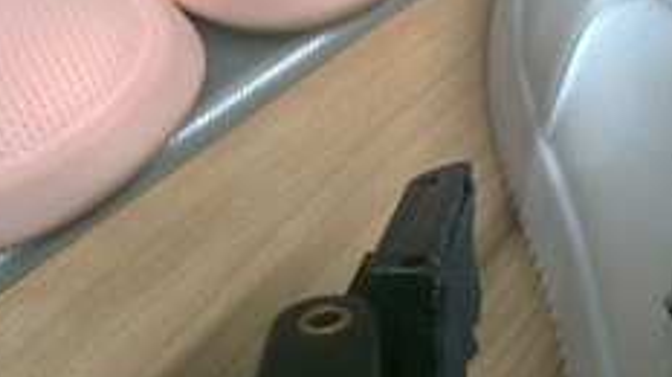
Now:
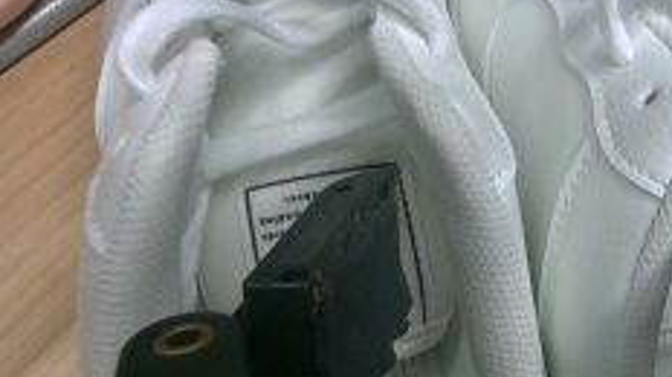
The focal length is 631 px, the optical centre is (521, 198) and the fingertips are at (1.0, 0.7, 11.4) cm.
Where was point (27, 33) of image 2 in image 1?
out of view
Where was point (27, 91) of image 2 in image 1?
[393, 52]
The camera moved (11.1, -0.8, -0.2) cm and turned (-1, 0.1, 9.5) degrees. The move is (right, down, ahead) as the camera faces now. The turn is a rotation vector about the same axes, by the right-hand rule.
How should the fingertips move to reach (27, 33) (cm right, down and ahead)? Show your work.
Match in image 1: out of view, so can't triangulate
Depth by eye ≈ 20.3 cm
Right of the camera ≈ -16.1 cm
Down from the camera ≈ -5.4 cm
Offset = (right, down, depth) − fingertips = (-16.1, -5.4, 20.3) − (1.0, 0.7, 11.4) = (-17.1, -6.1, 8.9) cm
Between the fingers? no
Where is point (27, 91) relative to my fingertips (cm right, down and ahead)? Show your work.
Match in image 1: (393, 52)
Lens distortion: small
With the camera's turn undone = (393, 52) rotated by (1, -0.1, -9.5) degrees = (368, 64)
Disparity in x = 368 − 27 = 341 px
Pixels from centre = 368 − 521 = -153 px
Depth = (focal length × move right − pixels from centre × move ahead) ÷ disparity = (631 × 11.1 − (-153) × (-0.2)) ÷ 341 = (7004.1 − 30.6) ÷ 341 = 6973.5 ÷ 341 = 20.5 cm
Right of the camera ≈ -16.3 cm
Down from the camera ≈ -3.5 cm
Offset = (right, down, depth) − fingertips = (-16.3, -3.5, 20.5) − (1.0, 0.7, 11.4) = (-17.3, -4.2, 9.1) cm
Between the fingers? no
